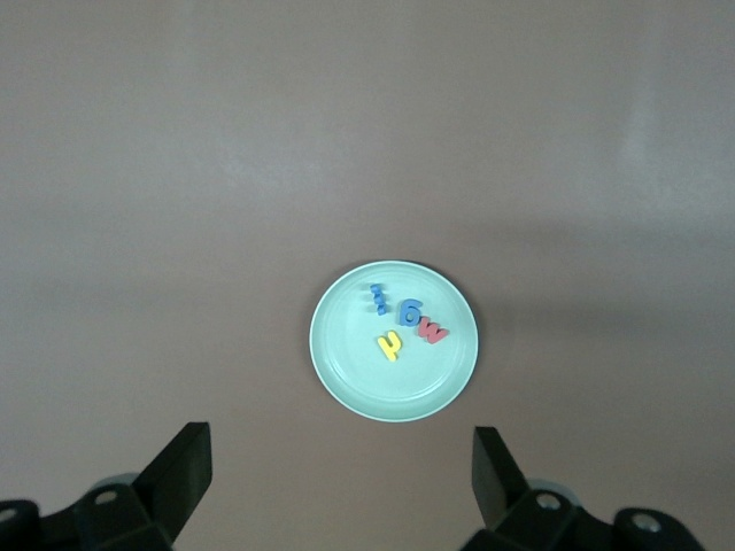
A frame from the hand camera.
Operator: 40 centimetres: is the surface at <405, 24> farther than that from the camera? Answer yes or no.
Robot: Yes
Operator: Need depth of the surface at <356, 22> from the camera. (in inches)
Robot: ~19.4 inches
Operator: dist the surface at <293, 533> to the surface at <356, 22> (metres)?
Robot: ~0.657 metres
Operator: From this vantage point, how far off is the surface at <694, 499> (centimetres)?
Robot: ~56.0 centimetres
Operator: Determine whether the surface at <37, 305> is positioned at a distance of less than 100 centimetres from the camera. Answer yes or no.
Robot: Yes
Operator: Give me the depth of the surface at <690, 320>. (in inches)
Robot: ~20.5 inches
